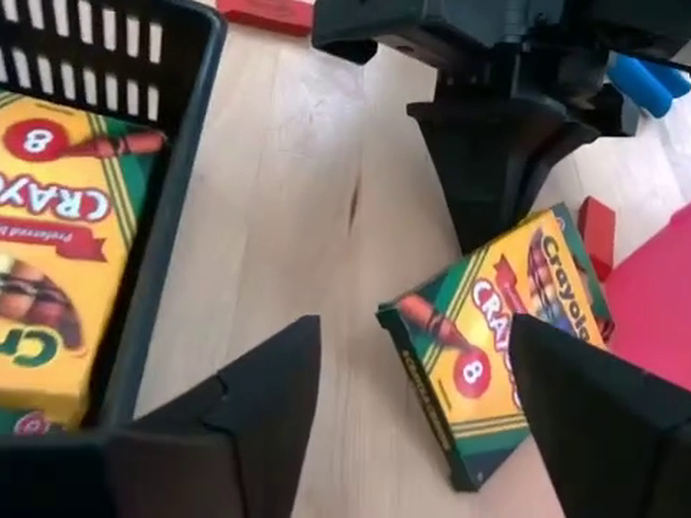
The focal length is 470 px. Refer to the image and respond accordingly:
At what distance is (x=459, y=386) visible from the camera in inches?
6.32

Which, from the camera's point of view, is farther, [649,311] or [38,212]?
[649,311]

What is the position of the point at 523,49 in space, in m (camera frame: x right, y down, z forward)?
(0.066, -0.078, 0.168)

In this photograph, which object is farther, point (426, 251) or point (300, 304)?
point (426, 251)

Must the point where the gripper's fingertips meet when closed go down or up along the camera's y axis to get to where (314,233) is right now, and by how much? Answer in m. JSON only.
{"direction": "up", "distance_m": 0.028}

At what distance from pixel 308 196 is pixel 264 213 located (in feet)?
0.073

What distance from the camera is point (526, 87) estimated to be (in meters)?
0.172

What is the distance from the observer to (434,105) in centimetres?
19.8

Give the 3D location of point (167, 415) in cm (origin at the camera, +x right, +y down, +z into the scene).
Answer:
(-2.3, 2.1, 6.3)

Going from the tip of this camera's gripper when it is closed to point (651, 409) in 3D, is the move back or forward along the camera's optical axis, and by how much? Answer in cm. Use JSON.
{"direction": "back", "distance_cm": 4.8}

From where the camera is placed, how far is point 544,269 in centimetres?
19.0

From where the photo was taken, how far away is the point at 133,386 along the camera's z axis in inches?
3.86

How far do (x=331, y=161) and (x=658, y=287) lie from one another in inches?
6.26

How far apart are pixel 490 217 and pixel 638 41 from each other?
8.6 centimetres

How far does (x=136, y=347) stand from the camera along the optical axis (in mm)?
102

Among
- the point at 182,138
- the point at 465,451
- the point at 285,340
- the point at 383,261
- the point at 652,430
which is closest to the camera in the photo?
the point at 652,430

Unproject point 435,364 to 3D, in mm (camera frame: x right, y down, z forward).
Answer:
(31, 36, 157)

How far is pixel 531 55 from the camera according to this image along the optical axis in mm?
171

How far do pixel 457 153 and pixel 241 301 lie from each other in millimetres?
113

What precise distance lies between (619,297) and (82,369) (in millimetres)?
230

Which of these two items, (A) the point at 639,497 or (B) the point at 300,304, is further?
(B) the point at 300,304

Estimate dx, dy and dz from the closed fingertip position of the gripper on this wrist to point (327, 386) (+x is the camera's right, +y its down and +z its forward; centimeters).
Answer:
(-2.4, 2.7, 5.7)

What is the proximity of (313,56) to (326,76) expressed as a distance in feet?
0.046

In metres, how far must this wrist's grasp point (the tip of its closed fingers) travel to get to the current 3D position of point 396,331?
0.050

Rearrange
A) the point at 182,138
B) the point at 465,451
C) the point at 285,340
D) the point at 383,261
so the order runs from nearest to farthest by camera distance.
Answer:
the point at 285,340 < the point at 182,138 < the point at 465,451 < the point at 383,261

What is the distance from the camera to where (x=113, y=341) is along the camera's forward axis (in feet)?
0.467

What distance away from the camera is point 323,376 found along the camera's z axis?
0.167m
